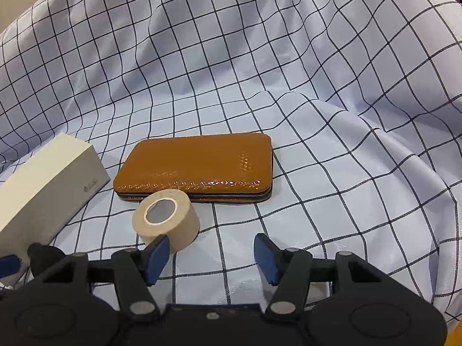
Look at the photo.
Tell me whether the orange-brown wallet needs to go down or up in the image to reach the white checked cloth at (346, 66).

Up

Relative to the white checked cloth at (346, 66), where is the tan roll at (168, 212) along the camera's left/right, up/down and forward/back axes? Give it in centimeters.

19.4 centimetres left, 16.2 centimetres down and 4.6 centimetres back

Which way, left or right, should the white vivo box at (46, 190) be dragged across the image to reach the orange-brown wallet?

Right

